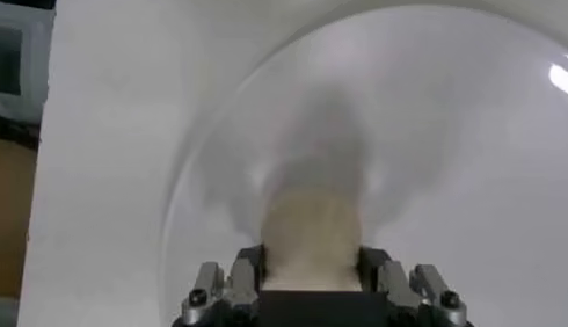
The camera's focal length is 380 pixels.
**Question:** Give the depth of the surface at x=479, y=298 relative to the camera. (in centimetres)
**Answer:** 24.7 centimeters, roughly.

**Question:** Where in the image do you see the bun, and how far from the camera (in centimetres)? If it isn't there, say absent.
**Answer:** x=312, y=229, 22.8 centimeters

